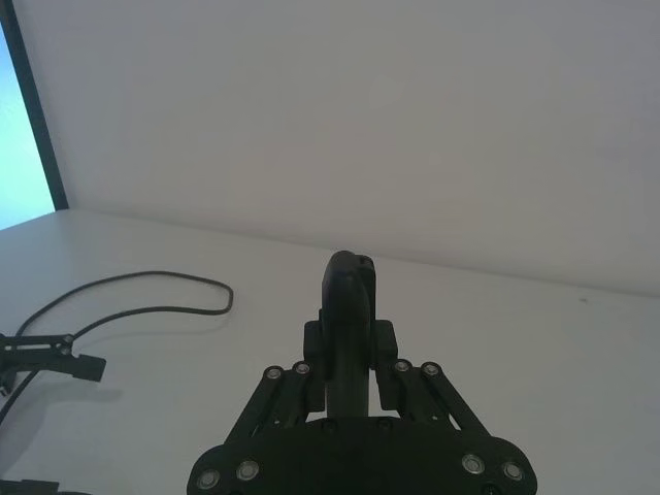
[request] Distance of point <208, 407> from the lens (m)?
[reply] about 0.359 m
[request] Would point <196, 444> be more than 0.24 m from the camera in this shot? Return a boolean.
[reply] true
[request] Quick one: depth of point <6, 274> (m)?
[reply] about 0.553 m
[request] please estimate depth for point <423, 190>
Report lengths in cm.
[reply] about 55.8 cm
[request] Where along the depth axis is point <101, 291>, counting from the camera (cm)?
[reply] about 52.2 cm
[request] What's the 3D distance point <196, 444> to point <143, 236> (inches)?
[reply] about 17.1 in
